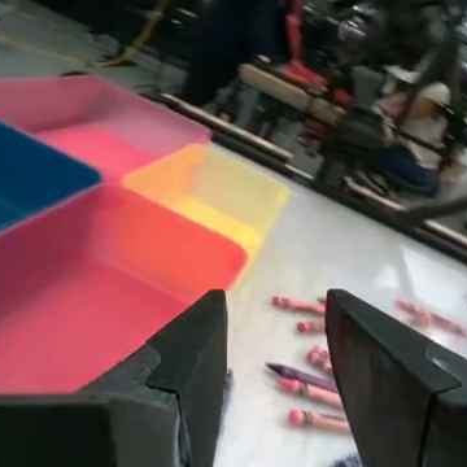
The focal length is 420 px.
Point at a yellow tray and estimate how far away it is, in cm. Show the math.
Pixel: (197, 182)
Edge pixels: (167, 156), (266, 234)
Apparent size = sqrt((266 - 167)^2 + (234 - 156)^2) = 126 px
Real size: about 15.2 cm
Depth = focal length * real size / apparent size = 420 * 15.2 / 126 = 50.7 cm
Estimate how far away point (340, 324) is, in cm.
9.3
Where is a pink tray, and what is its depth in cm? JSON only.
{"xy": [27, 311], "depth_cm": 28.1}
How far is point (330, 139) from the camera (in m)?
0.72
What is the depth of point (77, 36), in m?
3.76
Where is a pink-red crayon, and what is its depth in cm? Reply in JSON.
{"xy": [301, 417], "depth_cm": 29.1}
